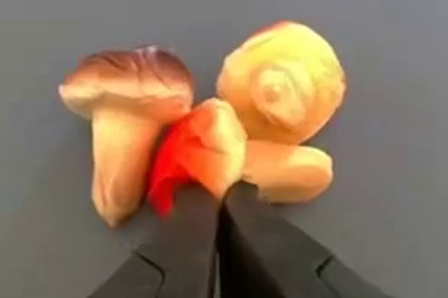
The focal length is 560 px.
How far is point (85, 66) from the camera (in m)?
0.115
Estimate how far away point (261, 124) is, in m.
0.118
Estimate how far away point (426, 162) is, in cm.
12.7
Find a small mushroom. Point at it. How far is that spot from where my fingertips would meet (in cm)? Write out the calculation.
Where the fingertips would meet: at (217, 211), depth ≈ 11.0 cm
Small mushroom: at (288, 169), depth ≈ 11.6 cm
Ahead = object depth - fingertip depth = 11.6 - 11.0 = 0.6 cm
Right of the fingertips ≈ 1.5 cm
Down from the fingertips ≈ -0.8 cm
Total distance = √(ahead² + right² + down²) = √(0.6² + 1.5² + (-0.8)²) = 1.8 cm
